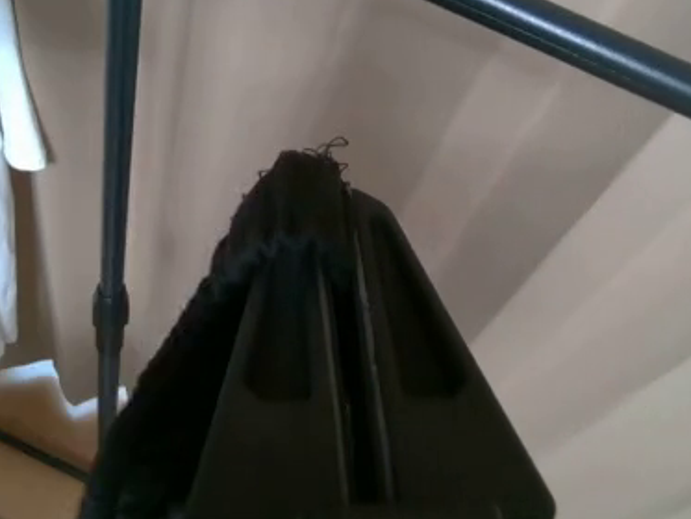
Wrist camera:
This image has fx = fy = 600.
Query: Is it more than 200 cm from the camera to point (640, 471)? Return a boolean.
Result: False
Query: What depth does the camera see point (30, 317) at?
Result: Approximately 104 cm.
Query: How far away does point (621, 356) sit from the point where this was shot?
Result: Approximately 74 cm.
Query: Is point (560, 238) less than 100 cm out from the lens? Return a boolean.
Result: True
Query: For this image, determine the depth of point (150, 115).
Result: Around 66 cm.
